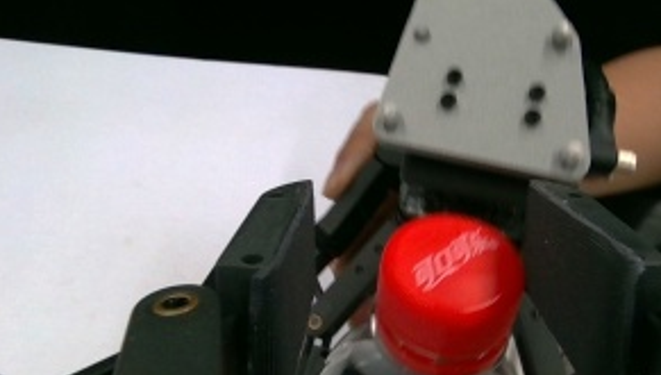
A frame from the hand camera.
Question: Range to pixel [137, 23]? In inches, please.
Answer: 38.6 in

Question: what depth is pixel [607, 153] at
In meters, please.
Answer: 0.128 m

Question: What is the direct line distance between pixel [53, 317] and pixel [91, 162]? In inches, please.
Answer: 5.8 in

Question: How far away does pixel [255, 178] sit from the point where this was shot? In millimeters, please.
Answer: 416 mm

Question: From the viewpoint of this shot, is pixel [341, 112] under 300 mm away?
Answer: No

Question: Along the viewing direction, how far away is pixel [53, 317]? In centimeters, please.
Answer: 31.5 cm

